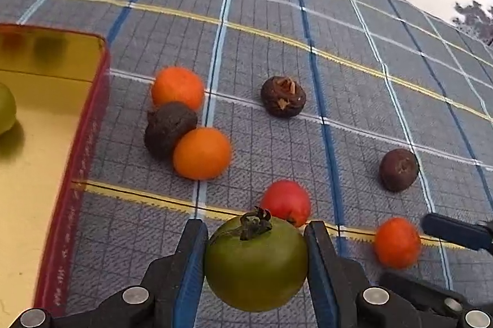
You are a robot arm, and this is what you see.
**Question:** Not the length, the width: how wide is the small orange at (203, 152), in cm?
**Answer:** 3.7 centimeters

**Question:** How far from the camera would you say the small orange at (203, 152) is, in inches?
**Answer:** 8.4 inches

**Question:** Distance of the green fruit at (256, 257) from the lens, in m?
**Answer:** 0.099 meters

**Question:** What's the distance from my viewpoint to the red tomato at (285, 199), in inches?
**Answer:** 8.3 inches

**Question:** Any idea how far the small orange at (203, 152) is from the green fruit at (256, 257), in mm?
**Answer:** 122 millimeters

